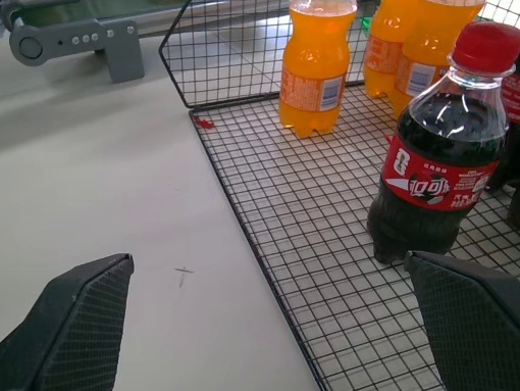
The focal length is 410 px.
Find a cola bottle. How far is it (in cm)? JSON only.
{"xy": [437, 170], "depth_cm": 23.5}
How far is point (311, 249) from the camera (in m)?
0.304
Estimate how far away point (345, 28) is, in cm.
35.0
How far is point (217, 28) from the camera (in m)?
0.542
